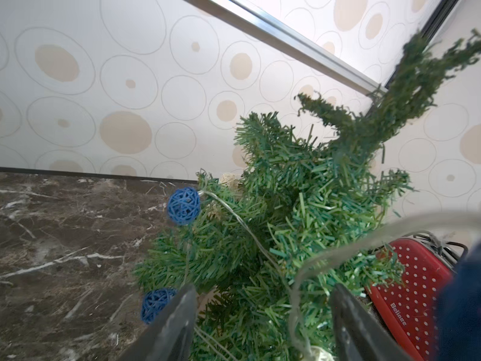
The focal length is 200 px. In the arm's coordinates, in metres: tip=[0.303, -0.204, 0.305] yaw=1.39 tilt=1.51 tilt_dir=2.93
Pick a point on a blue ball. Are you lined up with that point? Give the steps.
Blue ball: at (184, 205)
Going straight down, the gripper lands: below the picture
Offset right in the picture: about -0.055 m
Offset up in the picture: about 0.071 m
Picture right, in the arm's axes = (cos(yaw), sin(yaw)) = (cos(1.39), sin(1.39)) = (0.180, 0.984)
Picture up, in the arm's axes = (-sin(yaw), cos(yaw)) = (-0.984, 0.180)
Move = offset right * picture right + offset up * picture up = -0.055 * (0.180, 0.984) + 0.071 * (-0.984, 0.180) = (-0.080, -0.041) m
Goal = tip + move = (0.303, -0.204) + (-0.080, -0.041) = (0.223, -0.245) m
Length of the move = sqrt((-0.080)^2 + (-0.041)^2) = 0.090 m
Lined up (within 0.02 m)? 0.090 >= 0.02, so no
